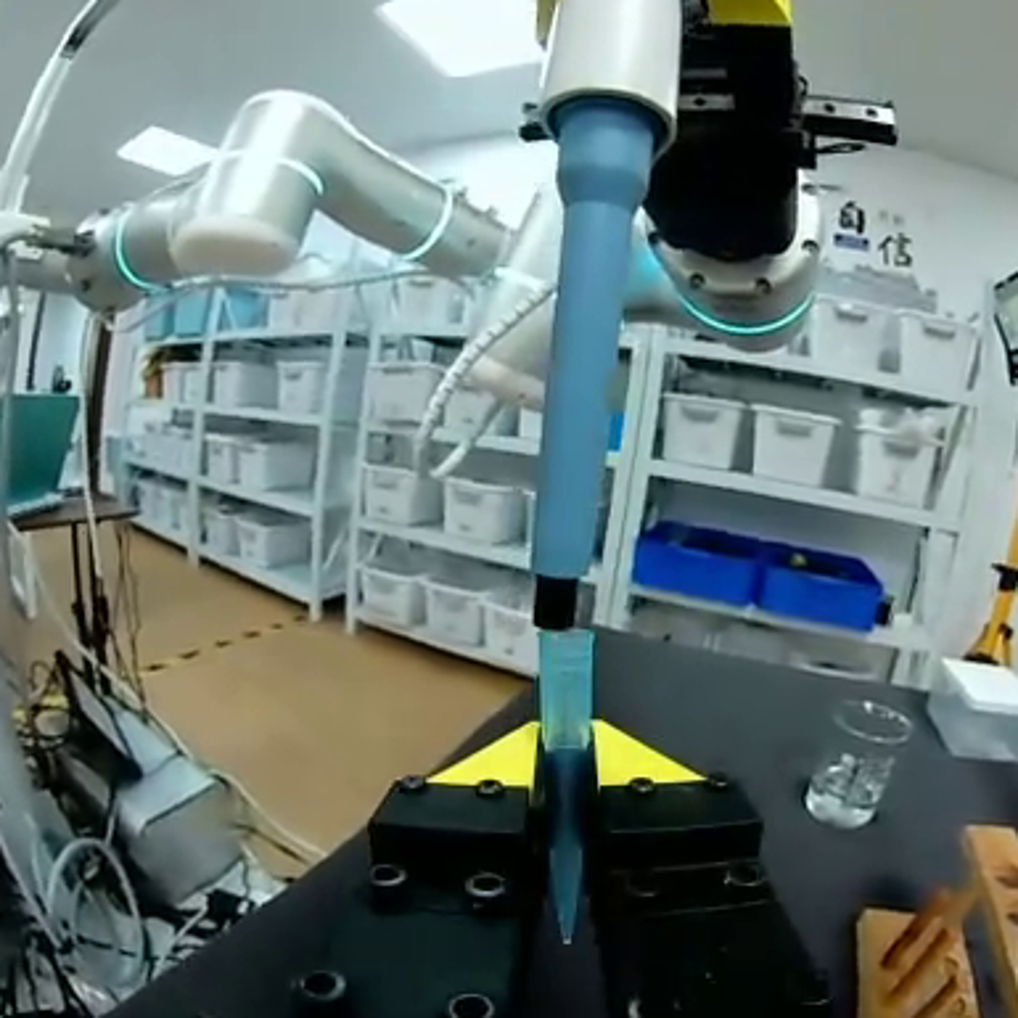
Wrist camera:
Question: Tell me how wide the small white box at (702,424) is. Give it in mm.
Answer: The small white box at (702,424): about 244 mm.

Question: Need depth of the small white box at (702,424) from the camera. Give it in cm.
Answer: Roughly 183.1 cm.

